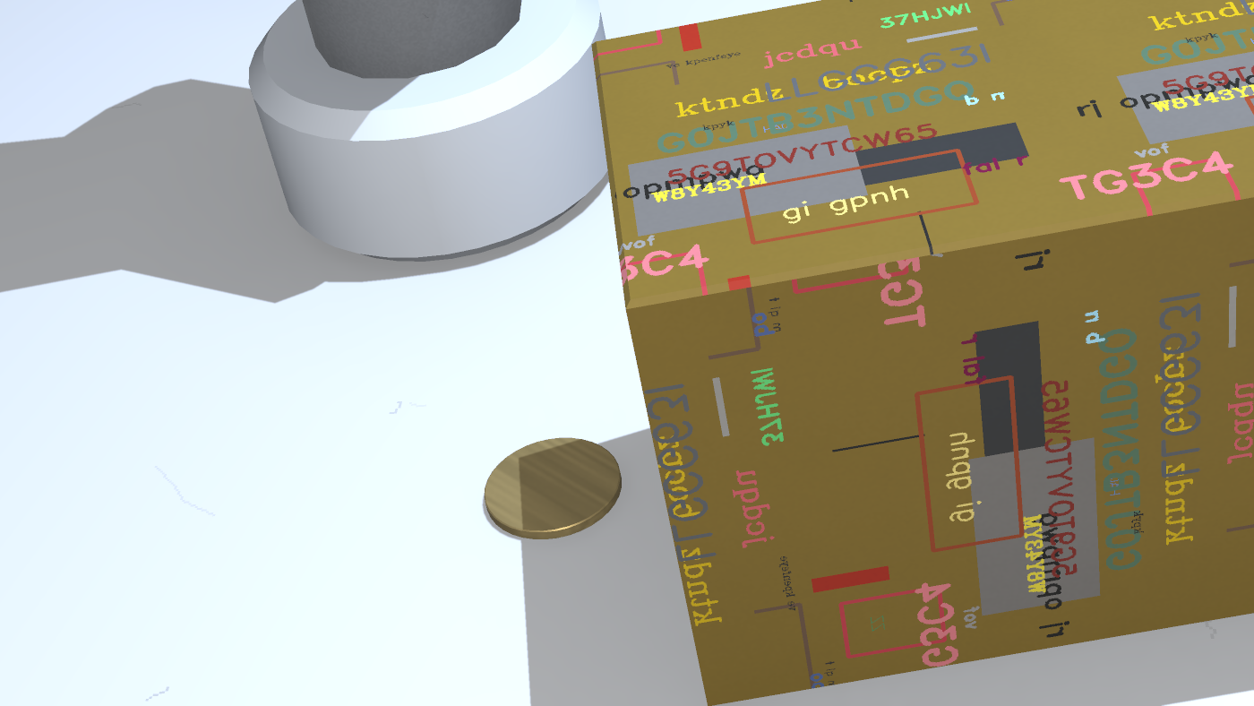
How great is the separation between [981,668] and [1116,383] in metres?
0.054

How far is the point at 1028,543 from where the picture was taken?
308 mm

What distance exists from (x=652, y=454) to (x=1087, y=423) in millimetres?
95

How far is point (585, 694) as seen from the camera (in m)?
0.330

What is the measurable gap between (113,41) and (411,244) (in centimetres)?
13.7

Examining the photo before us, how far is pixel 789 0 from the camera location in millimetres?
479

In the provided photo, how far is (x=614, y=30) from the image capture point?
1.580 feet

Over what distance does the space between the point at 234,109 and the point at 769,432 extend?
227mm

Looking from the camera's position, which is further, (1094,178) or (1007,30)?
(1007,30)

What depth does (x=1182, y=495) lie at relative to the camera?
0.998 feet

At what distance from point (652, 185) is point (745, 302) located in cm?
2.7

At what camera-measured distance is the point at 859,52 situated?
31.3 centimetres

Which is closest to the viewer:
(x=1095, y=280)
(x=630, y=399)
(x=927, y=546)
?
(x=1095, y=280)

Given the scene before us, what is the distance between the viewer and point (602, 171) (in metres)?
0.430

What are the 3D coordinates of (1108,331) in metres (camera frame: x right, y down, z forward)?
(0.063, -0.003, 0.285)

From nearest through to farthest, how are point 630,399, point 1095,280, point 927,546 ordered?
1. point 1095,280
2. point 927,546
3. point 630,399

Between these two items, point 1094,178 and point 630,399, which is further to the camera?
point 630,399

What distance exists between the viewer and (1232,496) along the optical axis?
305mm

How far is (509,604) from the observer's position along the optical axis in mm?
348

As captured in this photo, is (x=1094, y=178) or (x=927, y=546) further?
(x=927, y=546)

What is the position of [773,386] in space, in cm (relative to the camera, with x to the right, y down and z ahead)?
(1.9, 0.4, 28.6)

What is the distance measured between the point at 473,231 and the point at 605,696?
0.117 metres

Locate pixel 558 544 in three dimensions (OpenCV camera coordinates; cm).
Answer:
(-1.1, 3.1, 35.7)
